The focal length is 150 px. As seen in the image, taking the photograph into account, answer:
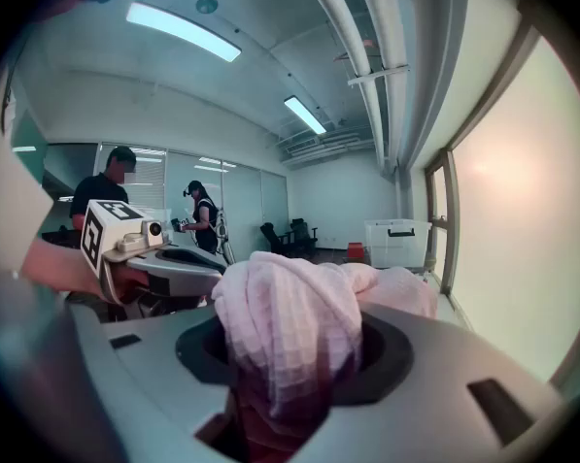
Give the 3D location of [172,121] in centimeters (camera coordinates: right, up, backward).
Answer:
(-207.1, 190.3, -176.4)

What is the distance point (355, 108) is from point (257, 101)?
6.566ft

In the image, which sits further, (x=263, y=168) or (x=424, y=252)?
(x=263, y=168)

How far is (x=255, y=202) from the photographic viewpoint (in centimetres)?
353.2

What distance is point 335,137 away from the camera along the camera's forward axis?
313.5cm

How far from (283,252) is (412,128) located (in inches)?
123.79

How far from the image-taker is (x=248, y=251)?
3.37m

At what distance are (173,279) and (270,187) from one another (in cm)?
403.8

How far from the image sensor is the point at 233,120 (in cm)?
270.7

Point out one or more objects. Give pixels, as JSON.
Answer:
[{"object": "clear plastic bin", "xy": [395, 243]}, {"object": "pink garment", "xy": [287, 327]}]

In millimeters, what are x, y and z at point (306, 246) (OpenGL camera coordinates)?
(452, -401, -3981)

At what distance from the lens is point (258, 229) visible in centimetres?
364.4

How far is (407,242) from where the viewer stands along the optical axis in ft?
2.59

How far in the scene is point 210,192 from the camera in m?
2.56

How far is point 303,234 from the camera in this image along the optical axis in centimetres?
415.7

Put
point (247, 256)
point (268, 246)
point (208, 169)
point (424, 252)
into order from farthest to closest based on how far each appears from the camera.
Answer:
point (268, 246) > point (247, 256) > point (208, 169) > point (424, 252)

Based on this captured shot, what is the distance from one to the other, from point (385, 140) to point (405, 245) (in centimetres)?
330.7
